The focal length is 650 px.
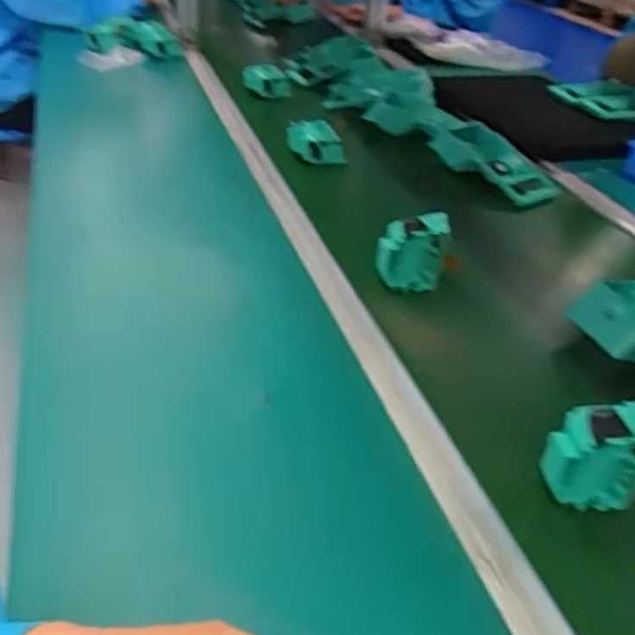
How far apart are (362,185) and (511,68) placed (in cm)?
67.4

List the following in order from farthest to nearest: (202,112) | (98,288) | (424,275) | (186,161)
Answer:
(98,288) > (186,161) > (202,112) > (424,275)

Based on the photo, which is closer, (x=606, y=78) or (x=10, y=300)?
(x=606, y=78)

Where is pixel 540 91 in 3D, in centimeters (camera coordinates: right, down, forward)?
(44.2, -45.3, 132.0)

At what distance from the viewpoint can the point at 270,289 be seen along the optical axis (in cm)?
178.3

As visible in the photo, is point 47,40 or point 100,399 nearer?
point 47,40

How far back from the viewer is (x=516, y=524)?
0.523 m

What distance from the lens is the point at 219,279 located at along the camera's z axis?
1.785 m

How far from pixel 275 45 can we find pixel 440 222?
1091mm

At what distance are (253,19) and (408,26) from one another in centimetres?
47.3

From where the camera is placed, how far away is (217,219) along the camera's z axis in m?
1.654

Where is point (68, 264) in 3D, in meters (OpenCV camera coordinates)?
(-0.760, -0.162, 1.915)

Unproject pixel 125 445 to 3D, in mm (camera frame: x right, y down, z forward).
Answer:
(-589, 391, 1958)

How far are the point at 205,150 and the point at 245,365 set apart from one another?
66.4 centimetres

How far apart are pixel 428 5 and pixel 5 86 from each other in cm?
119.0

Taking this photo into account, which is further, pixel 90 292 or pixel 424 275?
pixel 90 292

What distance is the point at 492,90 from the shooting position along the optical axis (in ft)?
4.389

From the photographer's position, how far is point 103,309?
1938 millimetres

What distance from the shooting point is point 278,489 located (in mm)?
1838

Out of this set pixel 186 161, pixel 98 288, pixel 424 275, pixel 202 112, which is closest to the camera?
pixel 424 275

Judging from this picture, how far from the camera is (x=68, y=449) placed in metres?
1.972

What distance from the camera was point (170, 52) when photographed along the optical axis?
1312 millimetres

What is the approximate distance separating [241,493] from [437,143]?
4.082 ft
